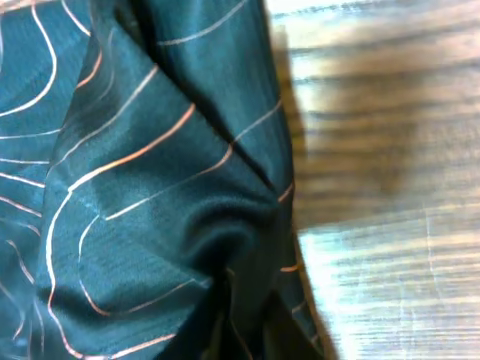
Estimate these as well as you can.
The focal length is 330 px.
**Question:** Next target the cloth at (144, 170): what gripper-frame move gets the fingertips there (meters)?
**Answer:** left 0.029, up 0.033 and forward 0.018

